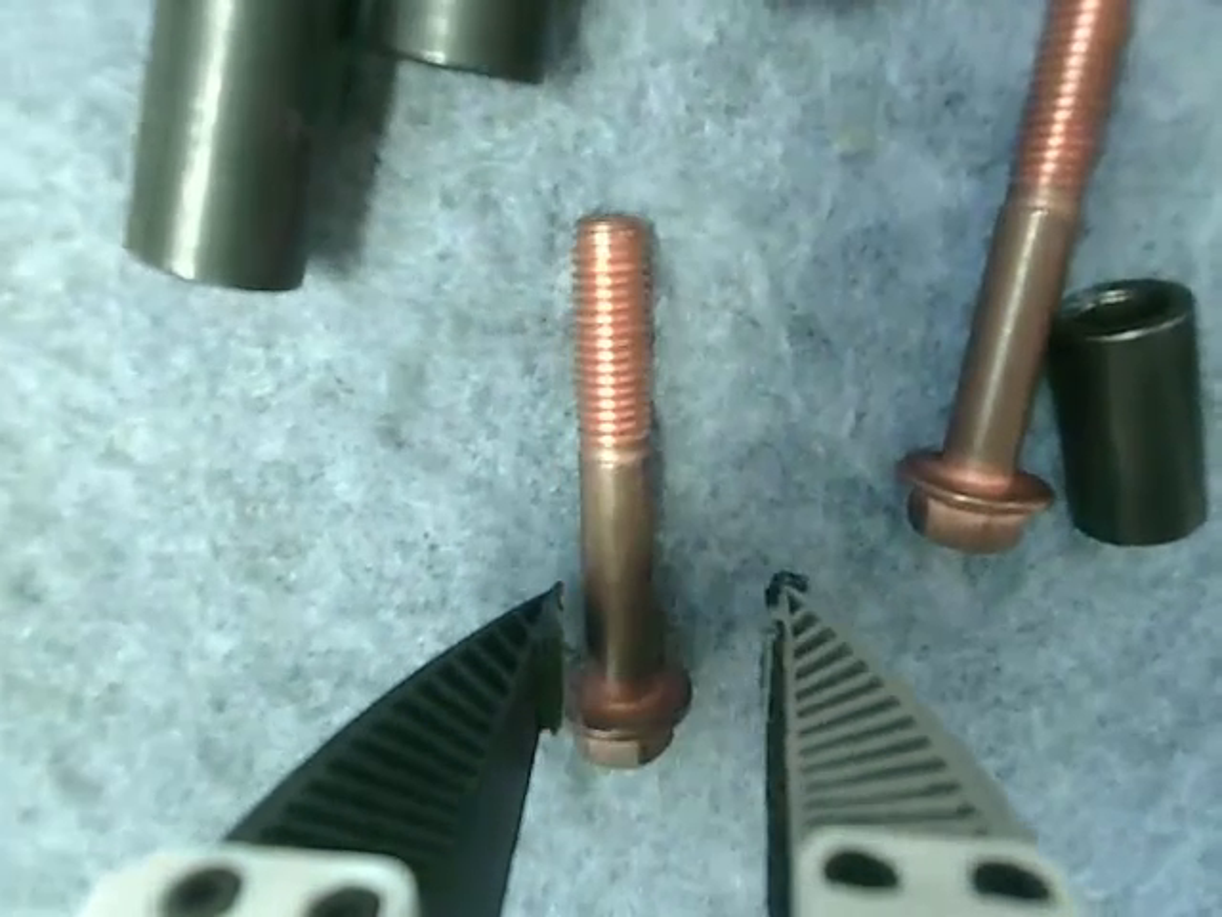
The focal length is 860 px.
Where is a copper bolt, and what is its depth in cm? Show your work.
Position in the image: (631, 696)
Edge pixels: (632, 218), (632, 765)
Span in pixels = 765 - 218 = 547 px
True span ≈ 7.5 cm
Distance = focal length · true span / span in pixels = 860 · 7.5 / 547 = 11.8 cm
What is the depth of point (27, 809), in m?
0.132
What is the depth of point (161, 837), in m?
0.138
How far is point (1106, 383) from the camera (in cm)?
11.1
